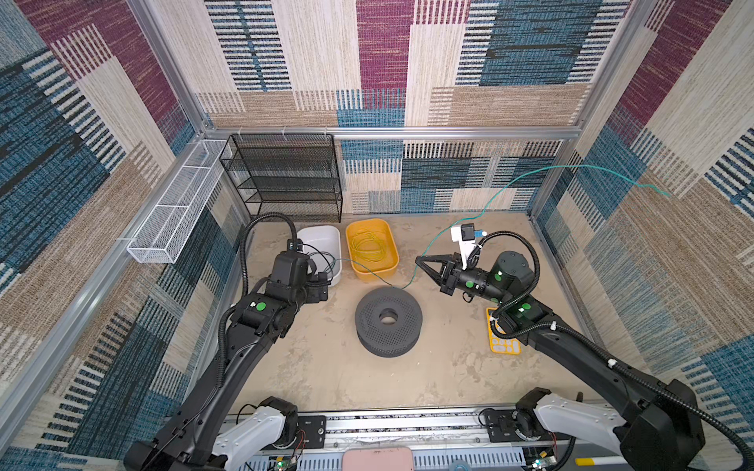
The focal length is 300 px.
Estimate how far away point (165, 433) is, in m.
0.384
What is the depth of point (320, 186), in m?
1.169
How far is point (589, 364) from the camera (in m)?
0.475
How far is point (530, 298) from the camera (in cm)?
60.3
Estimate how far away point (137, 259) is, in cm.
65.0
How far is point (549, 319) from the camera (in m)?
0.555
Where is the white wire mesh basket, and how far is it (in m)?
(161, 239), 0.709 m
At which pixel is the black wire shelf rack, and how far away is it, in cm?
(284, 177), 113.0 cm
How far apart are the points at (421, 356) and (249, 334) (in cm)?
55.9
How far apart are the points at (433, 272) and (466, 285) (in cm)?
7.8
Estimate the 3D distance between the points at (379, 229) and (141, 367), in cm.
79.3
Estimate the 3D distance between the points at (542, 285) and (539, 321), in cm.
55.1
